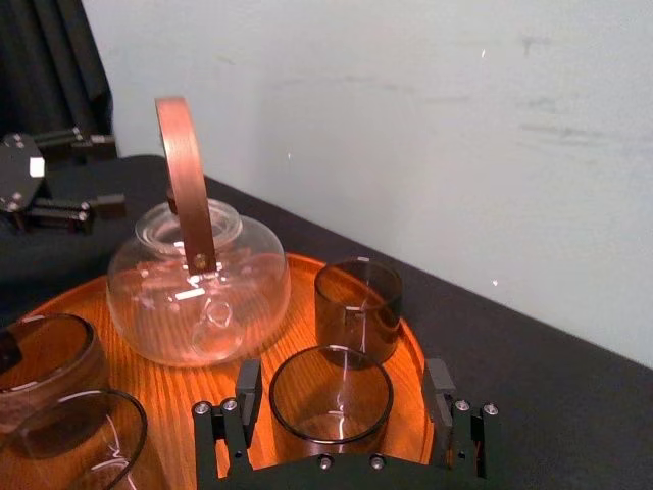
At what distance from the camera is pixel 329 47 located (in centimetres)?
42.5

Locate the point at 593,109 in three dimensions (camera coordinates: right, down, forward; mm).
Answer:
(189, -101, 284)

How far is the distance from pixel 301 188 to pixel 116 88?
0.571 metres

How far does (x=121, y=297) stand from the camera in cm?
28.2

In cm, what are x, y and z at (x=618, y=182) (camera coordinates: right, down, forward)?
(21.0, -5.0, 28.8)

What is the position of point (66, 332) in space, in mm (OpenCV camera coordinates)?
(-178, 55, 271)

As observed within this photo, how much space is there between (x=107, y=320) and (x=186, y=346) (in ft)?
0.404

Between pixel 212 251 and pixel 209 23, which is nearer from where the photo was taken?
pixel 212 251

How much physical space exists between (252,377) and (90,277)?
33.6 centimetres

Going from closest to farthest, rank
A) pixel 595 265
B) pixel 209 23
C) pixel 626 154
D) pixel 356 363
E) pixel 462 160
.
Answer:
pixel 356 363
pixel 626 154
pixel 595 265
pixel 462 160
pixel 209 23

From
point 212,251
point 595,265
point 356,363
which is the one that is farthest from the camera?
point 595,265

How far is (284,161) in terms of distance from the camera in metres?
0.545

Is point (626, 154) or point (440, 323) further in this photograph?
point (440, 323)

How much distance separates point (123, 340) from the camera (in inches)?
11.84

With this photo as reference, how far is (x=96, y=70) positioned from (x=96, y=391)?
85.6 centimetres

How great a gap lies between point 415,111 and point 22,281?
432mm

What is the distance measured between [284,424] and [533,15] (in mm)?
321

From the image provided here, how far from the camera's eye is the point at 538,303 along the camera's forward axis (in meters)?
0.362

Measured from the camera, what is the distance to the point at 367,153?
0.440 metres

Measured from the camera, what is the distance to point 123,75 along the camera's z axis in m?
0.796

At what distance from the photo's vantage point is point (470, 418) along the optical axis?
0.490ft

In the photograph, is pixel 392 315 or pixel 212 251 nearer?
pixel 212 251

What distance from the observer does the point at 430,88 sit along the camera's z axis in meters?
0.363
